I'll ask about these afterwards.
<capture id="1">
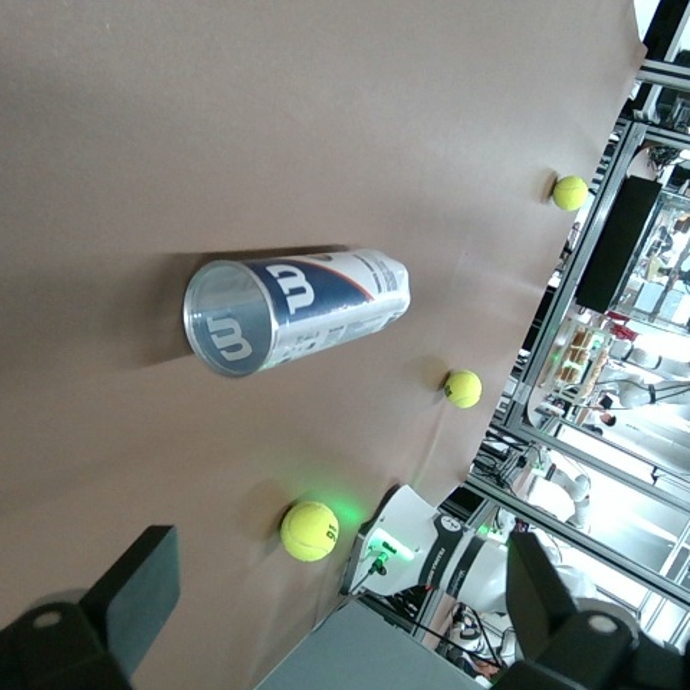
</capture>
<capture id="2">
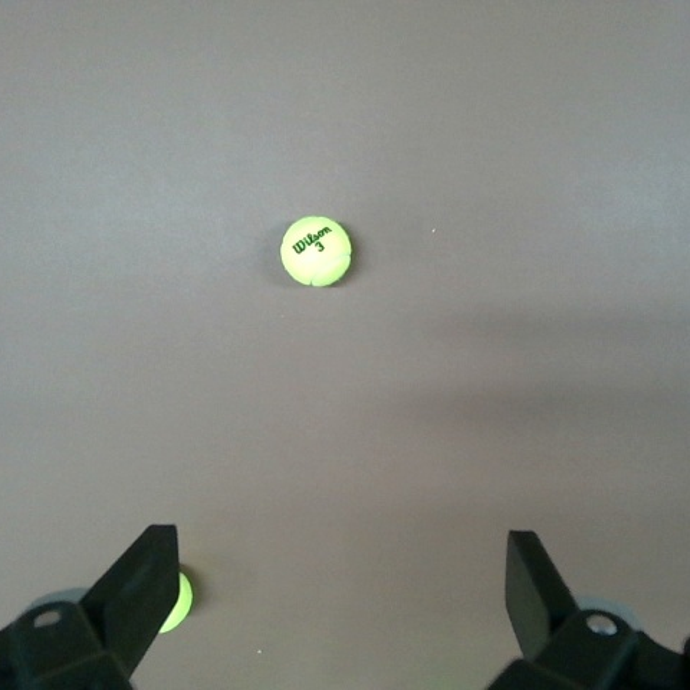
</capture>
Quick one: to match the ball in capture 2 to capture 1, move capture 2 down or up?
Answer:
down
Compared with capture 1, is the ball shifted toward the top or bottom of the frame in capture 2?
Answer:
top
